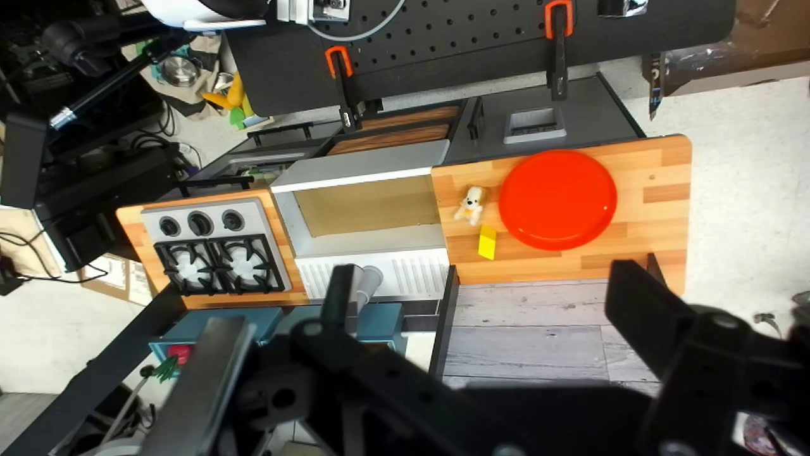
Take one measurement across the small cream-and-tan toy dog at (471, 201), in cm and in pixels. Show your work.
True size ~ 5.9 cm
Edge pixels: (466, 218), (477, 186)
Size in pixels = sqrt((477 - 466)**2 + (218 - 186)**2) = 34 px
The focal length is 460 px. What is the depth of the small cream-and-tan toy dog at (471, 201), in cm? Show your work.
Distance from the camera = focal length * true size / size in pixels = 460 * 5.9 / 34 = 79.8 cm
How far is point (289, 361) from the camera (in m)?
0.111
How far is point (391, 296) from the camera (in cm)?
95.8
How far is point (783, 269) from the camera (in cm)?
133.0
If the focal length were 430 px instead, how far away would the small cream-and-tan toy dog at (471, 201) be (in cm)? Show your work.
Distance from the camera = focal length * true size / size in pixels = 430 * 5.9 / 34 = 74.6 cm
